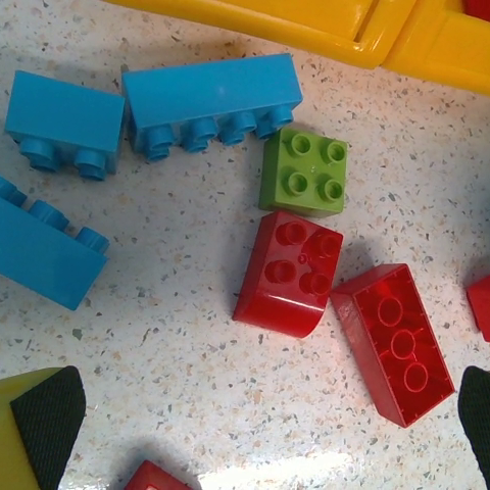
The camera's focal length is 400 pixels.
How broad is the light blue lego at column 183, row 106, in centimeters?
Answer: 2.6 centimeters
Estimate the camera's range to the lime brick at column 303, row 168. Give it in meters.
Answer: 0.164 meters
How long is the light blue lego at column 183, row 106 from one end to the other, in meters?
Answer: 0.064 meters
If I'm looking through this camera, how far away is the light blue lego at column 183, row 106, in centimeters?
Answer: 13.6 centimeters
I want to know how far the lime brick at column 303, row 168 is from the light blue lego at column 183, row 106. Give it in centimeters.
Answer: 5.5 centimeters
